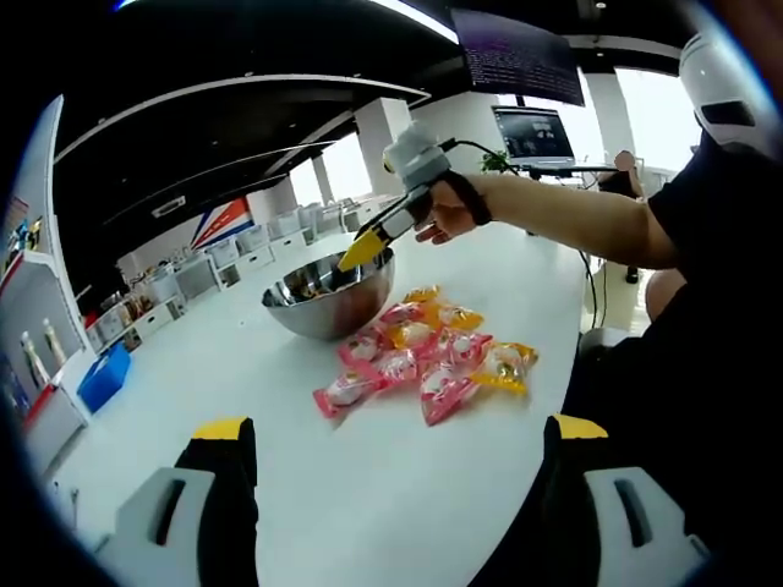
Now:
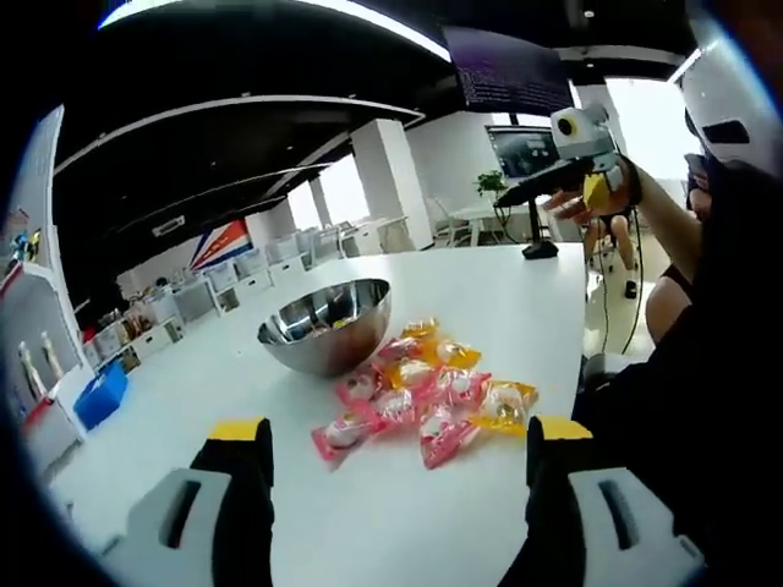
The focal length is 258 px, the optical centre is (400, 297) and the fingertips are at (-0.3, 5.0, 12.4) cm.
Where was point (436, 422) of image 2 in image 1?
[437, 379]
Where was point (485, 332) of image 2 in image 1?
[486, 297]
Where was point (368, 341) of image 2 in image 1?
[371, 304]
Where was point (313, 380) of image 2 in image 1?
[316, 344]
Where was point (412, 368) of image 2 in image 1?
[414, 330]
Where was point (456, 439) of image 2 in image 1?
[457, 396]
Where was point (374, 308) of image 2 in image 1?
[378, 272]
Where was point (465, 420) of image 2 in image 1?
[466, 377]
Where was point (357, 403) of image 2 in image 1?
[359, 363]
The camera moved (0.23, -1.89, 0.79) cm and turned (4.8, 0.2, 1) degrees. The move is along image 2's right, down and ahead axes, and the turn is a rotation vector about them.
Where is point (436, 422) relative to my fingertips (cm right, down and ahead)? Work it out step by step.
Same point in image 1: (437, 379)
Lens distortion: too large to triangulate
Estimated depth ~ 19.7 cm
Right of the camera ~ 3.0 cm
Down from the camera ~ 10.4 cm
Offset = (right, down, depth) - fingertips = (3.0, 10.4, 19.7) - (-0.3, 5.0, 12.4) = (3.3, 5.4, 7.3) cm
Would closing now pinch that exact spot? no
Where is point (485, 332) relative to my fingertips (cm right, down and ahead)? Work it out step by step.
Same point in image 1: (486, 297)
Lens distortion: small
Without the rotation = (486, 297) rotated by (-4.8, -0.2, -1) degrees = (485, 317)
Shift in y = 317 - 332 = -15 px
Pixels from centre = 317 - 297 = 20 px
Depth = (focal length * move down - pixels from centre * move ahead) / shift = (258 * (-1.89) - 20 * 0.79) / (-15) = (-487.62 - 15.8) / (-15) = -503.42 / (-15) = 33.6 cm
Right of the camera ~ 11.5 cm
Down from the camera ~ 4.6 cm
Offset = (right, down, depth) - fingertips = (11.5, 4.6, 33.6) - (-0.3, 5.0, 12.4) = (11.8, -0.4, 21.2) cm
Would closing now pinch that exact spot? no
